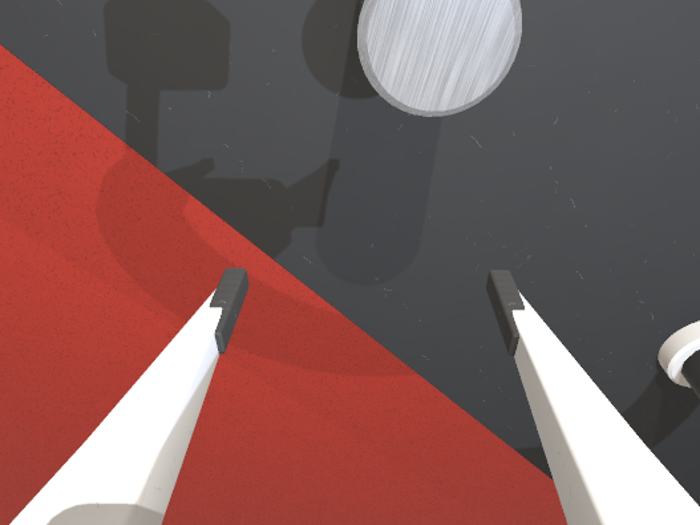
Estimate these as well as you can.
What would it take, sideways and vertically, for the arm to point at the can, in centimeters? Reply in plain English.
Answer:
Pointing the fingers straight at the can calls for a shift of 2.6 centimetres to the right and 5.9 centimetres up.
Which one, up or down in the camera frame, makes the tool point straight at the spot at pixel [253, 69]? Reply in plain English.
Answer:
In this camera frame, the fingers aim at the spot at pixel [253, 69] once they move up.
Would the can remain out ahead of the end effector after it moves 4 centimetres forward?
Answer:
Yes.
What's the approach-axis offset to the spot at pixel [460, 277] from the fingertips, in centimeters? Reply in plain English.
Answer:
The fingertips would draw level with the spot at pixel [460, 277] after a forward move of 21.2 centimetres.
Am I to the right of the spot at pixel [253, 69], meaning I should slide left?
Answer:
Yes.
